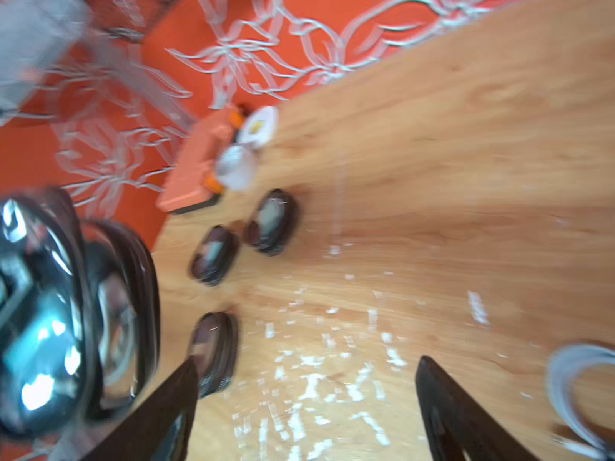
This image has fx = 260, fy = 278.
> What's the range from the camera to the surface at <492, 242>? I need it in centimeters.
26.0 cm
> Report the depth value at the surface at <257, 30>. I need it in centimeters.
54.2 cm
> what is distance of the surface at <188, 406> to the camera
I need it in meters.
0.085 m
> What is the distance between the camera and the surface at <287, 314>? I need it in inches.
14.3 in
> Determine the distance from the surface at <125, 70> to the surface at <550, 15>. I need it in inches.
35.5 in
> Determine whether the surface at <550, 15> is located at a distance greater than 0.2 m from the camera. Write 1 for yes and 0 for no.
1
